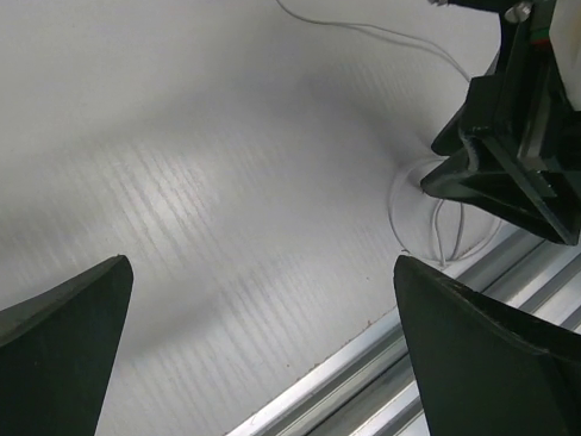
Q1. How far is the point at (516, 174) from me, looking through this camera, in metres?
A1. 0.160 metres

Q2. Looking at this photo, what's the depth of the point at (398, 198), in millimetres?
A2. 259 millimetres

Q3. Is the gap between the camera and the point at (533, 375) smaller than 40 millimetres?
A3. no

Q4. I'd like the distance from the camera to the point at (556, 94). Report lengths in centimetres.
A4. 14.3 centimetres

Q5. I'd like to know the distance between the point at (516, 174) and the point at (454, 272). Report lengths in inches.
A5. 5.0 inches

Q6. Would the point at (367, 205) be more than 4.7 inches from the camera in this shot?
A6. yes

